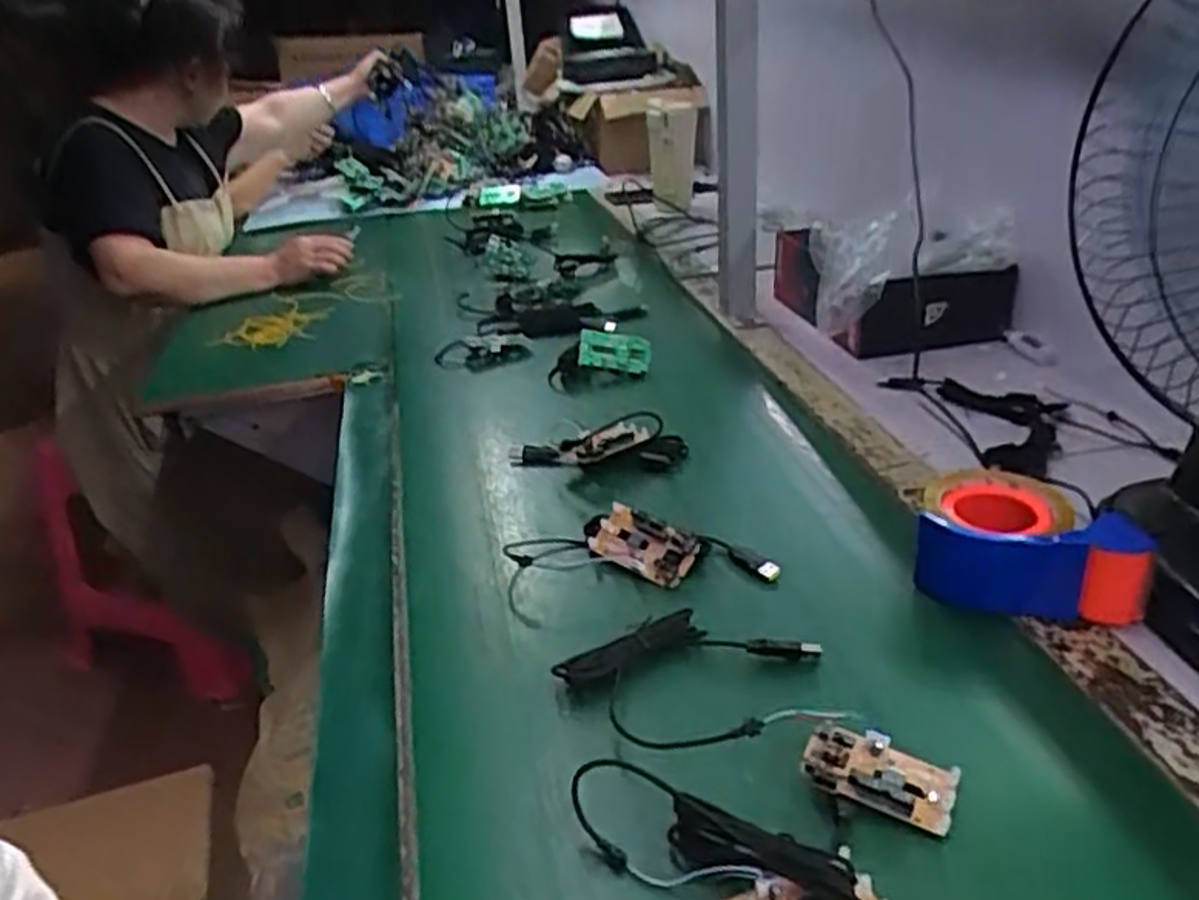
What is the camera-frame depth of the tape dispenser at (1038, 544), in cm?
64.5
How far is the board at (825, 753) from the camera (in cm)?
54.3
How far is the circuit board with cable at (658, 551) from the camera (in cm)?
69.5
